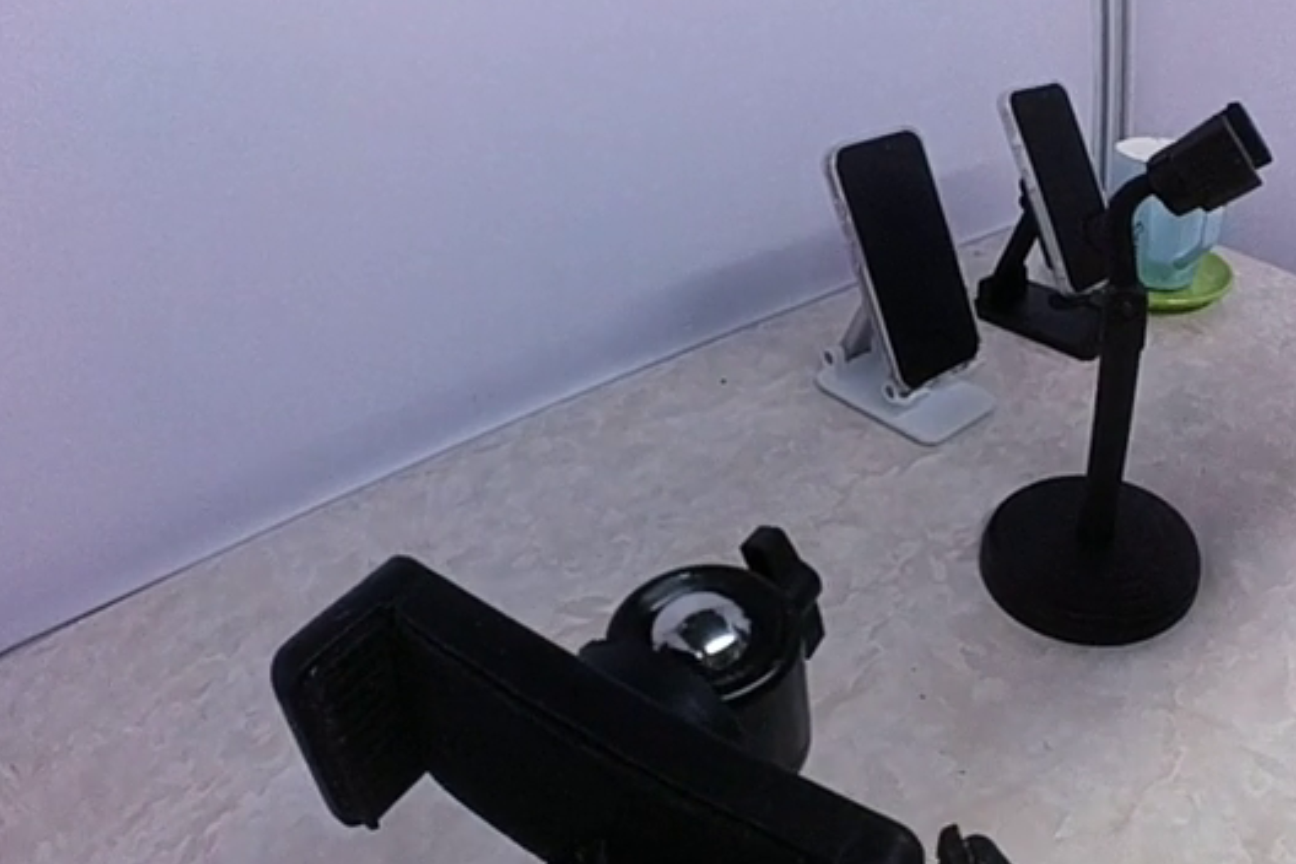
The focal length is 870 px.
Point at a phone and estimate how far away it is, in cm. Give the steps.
Position in the image: (884, 182)
Edges: (869, 140), (942, 377)
Size in pixels = √((942 − 869)² + (377 − 140)²) = 248 px
Real size ≈ 14.6 cm
Depth = focal length × real size / size in pixels = 870 × 14.6 / 248 = 51.2 cm
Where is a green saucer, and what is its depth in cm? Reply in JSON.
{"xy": [1211, 285], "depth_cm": 63.0}
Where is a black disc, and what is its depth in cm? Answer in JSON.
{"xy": [1113, 595], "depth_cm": 37.5}
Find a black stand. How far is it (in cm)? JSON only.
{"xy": [1019, 305], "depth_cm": 64.0}
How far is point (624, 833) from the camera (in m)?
0.089
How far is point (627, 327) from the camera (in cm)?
64.8
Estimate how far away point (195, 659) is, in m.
0.415
